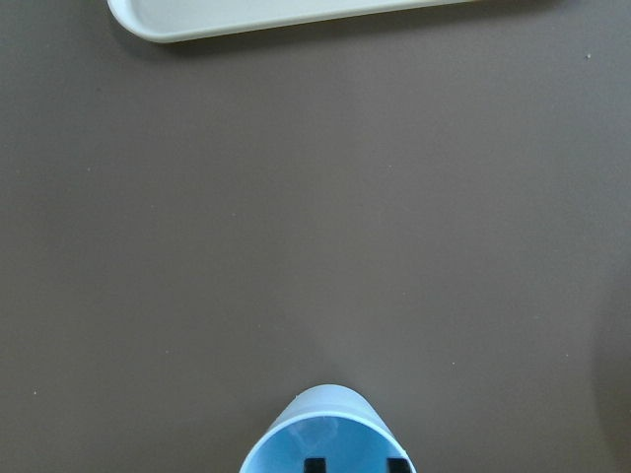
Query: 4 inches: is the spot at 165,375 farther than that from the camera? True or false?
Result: true
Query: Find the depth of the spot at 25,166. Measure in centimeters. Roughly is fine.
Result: Depth: 28 centimeters.
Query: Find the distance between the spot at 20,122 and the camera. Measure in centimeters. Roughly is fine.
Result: I'd estimate 28 centimeters.
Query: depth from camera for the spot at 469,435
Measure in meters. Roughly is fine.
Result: About 0.26 meters from the camera.
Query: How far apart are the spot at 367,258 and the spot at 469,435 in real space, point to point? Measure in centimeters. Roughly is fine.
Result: Just about 12 centimeters.
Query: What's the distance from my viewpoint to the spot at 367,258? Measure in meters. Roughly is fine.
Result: It's roughly 0.27 meters from the lens.
